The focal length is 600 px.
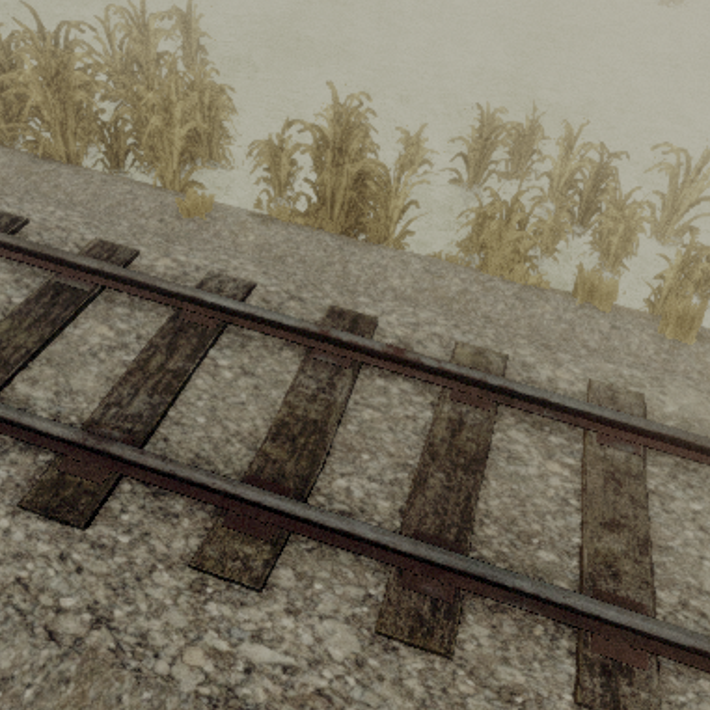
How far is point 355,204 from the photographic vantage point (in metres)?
7.00

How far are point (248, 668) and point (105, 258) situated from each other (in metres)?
3.82

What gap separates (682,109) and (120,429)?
40.9ft

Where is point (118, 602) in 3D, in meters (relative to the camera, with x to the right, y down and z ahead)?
(-1.40, 1.45, 3.95)

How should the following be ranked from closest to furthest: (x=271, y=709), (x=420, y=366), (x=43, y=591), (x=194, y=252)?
(x=271, y=709) < (x=43, y=591) < (x=420, y=366) < (x=194, y=252)

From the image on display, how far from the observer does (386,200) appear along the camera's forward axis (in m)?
7.22

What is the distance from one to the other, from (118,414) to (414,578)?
8.06 feet

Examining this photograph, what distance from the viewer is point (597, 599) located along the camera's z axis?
3834mm

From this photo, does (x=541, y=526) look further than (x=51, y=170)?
No

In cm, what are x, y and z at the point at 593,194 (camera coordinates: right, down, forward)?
(322, -217, 757)

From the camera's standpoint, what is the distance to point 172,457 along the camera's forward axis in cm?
457

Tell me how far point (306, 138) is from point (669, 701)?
8.79 metres

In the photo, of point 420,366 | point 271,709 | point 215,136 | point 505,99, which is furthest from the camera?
point 505,99

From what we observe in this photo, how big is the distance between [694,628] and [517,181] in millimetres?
6711

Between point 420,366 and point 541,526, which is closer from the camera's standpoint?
point 541,526

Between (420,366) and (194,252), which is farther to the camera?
(194,252)

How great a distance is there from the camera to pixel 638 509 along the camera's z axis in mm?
4420

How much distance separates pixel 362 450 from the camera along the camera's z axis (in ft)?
15.4

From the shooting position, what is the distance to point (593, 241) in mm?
7736

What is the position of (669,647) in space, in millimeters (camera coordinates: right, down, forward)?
(1960, 1776, 3810)

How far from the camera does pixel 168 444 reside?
462cm

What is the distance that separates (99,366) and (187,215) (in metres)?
2.24

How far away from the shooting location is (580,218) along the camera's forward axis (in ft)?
26.0
